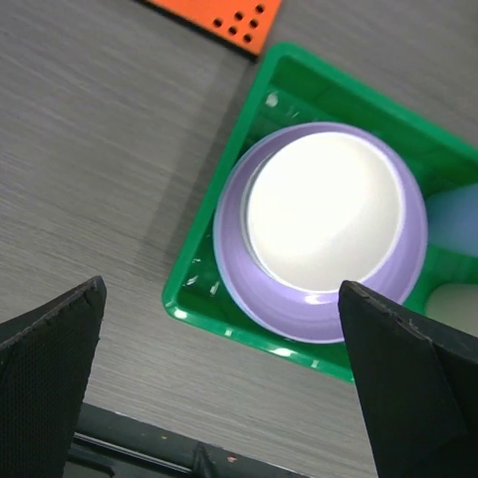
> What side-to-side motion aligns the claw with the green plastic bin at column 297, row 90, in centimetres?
right 6.4cm
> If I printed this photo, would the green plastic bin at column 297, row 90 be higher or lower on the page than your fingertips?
higher
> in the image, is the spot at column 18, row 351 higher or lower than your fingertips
lower
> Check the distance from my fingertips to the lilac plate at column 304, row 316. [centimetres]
roughly 21.2cm
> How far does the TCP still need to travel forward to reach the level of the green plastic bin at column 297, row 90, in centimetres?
roughly 26.3cm
